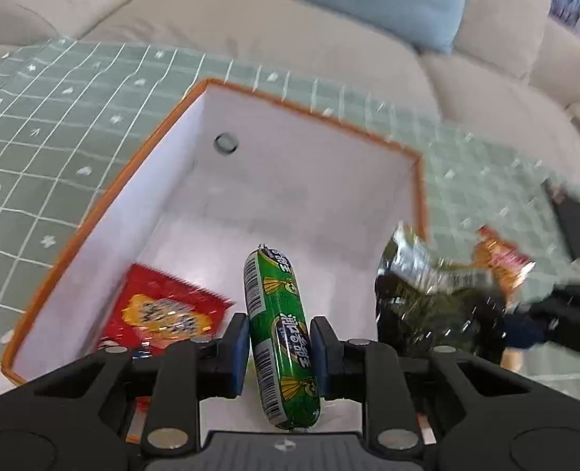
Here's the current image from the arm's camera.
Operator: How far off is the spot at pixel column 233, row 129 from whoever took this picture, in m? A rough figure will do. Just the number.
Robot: 0.37
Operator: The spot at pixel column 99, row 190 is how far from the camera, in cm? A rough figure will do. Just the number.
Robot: 36
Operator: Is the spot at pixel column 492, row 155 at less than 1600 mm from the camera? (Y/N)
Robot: Y
